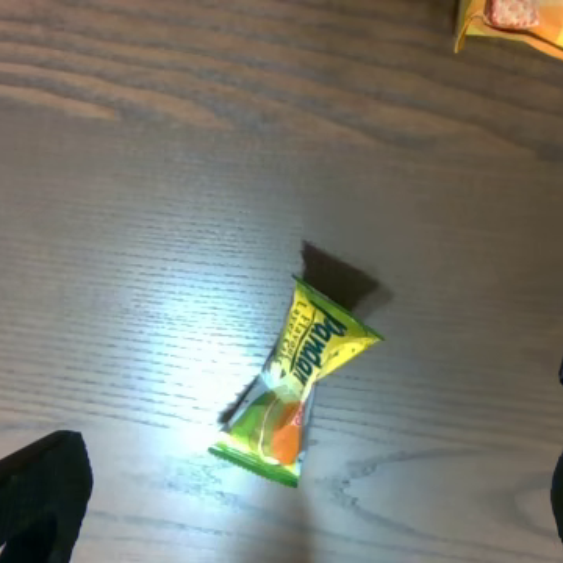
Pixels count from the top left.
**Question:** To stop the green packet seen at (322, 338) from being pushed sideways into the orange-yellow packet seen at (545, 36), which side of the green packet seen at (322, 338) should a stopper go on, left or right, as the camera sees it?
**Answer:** right

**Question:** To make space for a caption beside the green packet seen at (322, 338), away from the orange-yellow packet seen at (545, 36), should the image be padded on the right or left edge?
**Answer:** left

